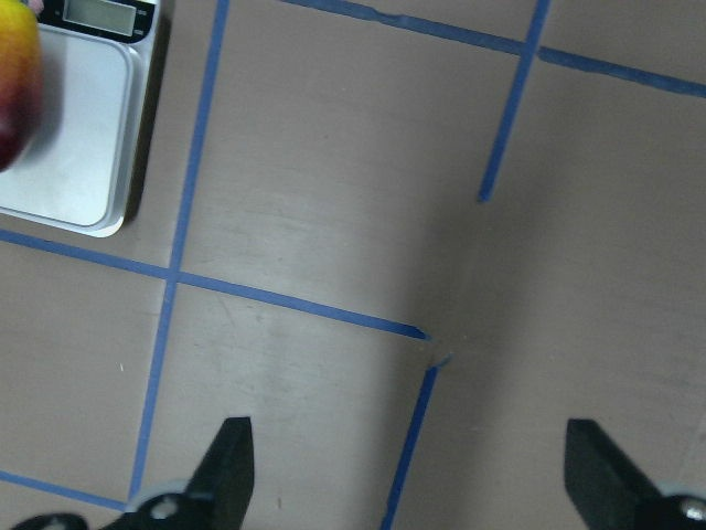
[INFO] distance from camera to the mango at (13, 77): 350 mm.
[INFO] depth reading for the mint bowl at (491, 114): Not in the image.
